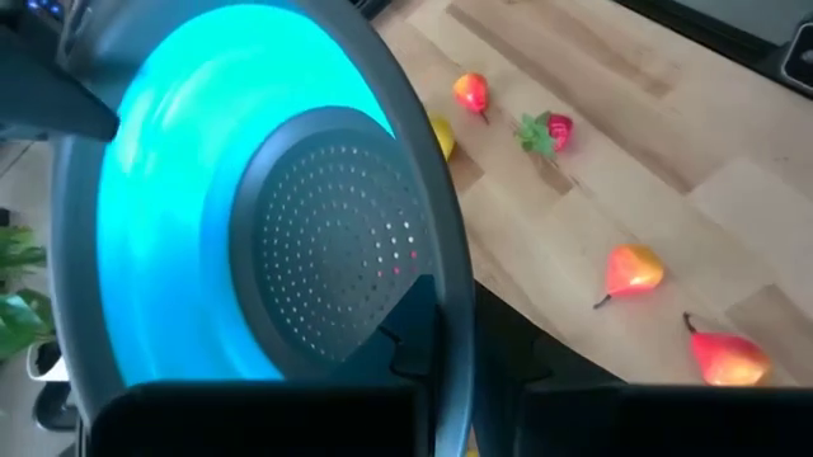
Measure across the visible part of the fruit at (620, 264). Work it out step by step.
True size ≈ 3.0 cm
Edge pixels: (615, 248), (630, 294)
Size in pixels = sqrt((630 - 615)^2 + (294 - 248)^2) = 48 px
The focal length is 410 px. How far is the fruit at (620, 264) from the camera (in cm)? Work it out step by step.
Distance = focal length * true size / size in pixels = 410 * 3.0 / 48 = 25.6 cm
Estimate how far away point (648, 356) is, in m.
0.25
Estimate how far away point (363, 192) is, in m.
0.16
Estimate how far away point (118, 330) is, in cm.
18.4
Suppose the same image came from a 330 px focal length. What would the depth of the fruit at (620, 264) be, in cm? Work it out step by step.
Distance = focal length * true size / size in pixels = 330 * 3.0 / 48 = 20.6 cm
